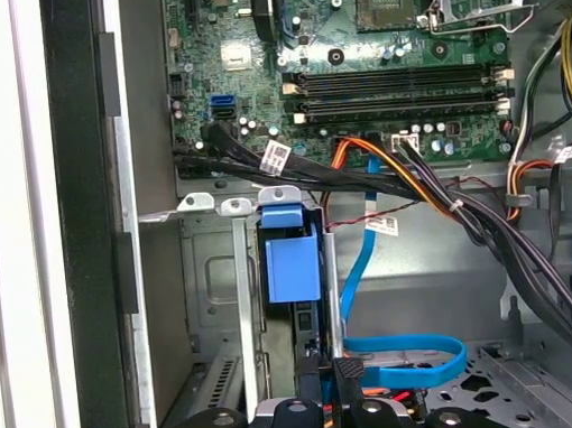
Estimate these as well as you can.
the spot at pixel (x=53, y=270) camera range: 34.9 centimetres
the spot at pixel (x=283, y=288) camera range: 18.2 centimetres
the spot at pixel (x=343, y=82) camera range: 31.3 centimetres
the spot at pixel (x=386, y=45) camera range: 31.7 centimetres
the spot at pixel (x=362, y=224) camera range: 33.9 centimetres
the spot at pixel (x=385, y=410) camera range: 11.2 centimetres
